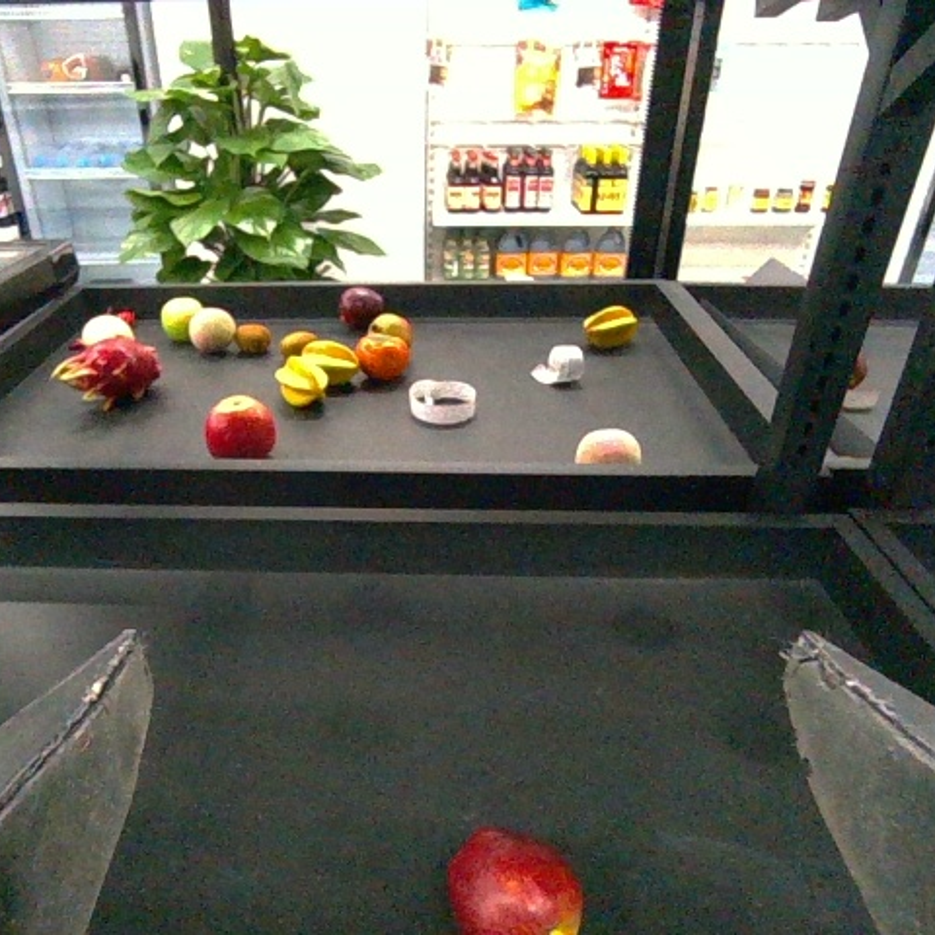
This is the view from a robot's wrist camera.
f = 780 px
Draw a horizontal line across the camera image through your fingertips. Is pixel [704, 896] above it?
No.
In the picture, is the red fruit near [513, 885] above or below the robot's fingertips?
Below.
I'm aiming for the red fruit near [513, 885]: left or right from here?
Right.
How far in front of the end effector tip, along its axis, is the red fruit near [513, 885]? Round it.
About 21 cm.
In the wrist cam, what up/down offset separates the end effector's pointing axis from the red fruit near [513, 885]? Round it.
Down: 38 cm.
